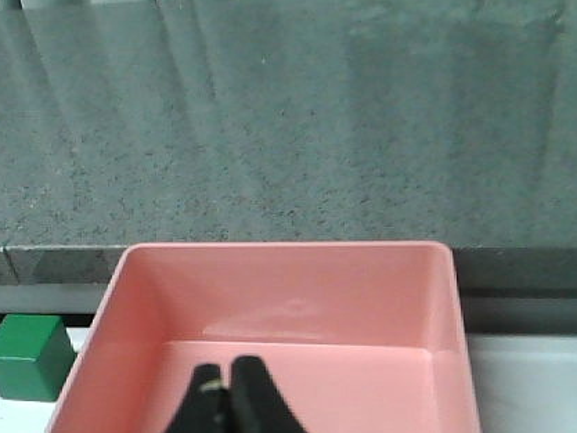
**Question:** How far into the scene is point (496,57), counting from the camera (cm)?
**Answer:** Its depth is about 74.2 cm.

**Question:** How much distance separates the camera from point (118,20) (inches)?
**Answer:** The camera is 39.4 in from point (118,20).

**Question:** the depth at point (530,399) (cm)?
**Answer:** 49.3 cm from the camera.

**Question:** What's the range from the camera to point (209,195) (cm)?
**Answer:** Depth: 57.4 cm.

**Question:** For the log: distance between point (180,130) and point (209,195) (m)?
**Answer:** ~0.132 m

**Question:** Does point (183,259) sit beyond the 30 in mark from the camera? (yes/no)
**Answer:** No.

